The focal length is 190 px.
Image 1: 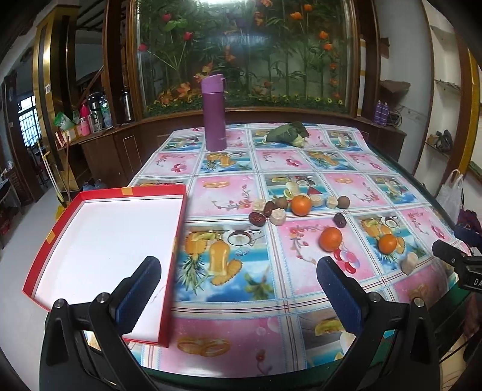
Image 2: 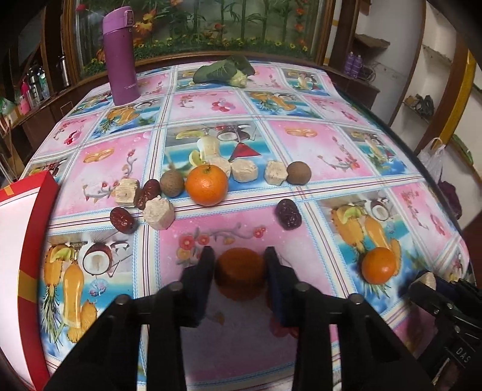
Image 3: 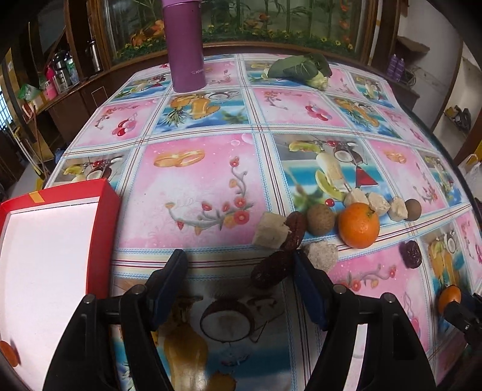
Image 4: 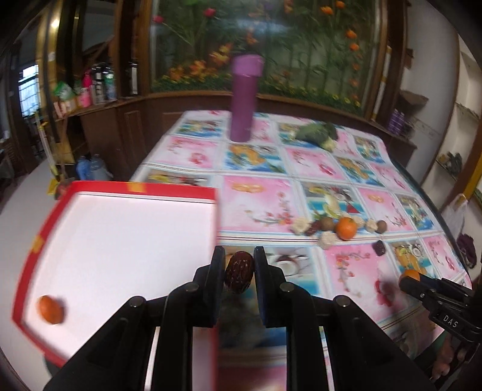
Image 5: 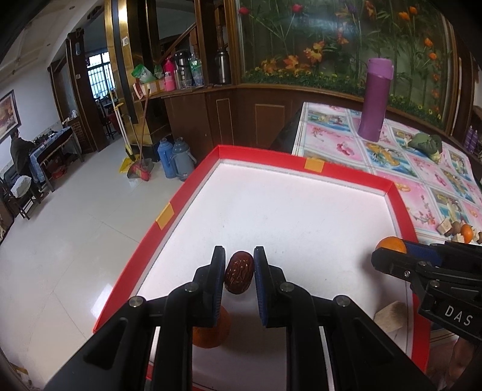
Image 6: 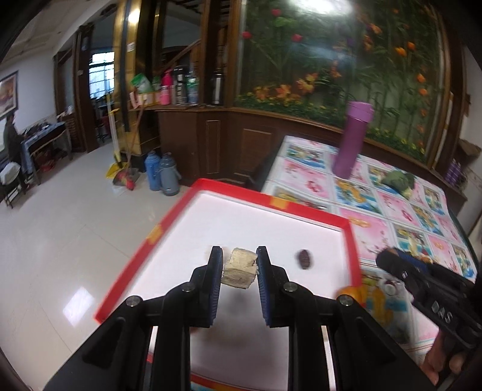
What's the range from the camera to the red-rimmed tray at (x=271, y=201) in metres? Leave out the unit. 0.291
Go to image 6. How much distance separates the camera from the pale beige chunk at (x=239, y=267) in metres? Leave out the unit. 0.108
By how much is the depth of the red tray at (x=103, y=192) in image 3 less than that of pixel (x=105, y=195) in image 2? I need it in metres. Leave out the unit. 0.042
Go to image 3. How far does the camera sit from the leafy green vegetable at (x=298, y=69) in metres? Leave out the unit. 0.285
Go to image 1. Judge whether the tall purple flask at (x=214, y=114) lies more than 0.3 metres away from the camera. yes
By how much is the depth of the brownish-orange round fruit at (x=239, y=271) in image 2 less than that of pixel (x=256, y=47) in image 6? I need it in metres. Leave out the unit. 0.921
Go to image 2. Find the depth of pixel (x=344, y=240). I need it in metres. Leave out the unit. 0.144
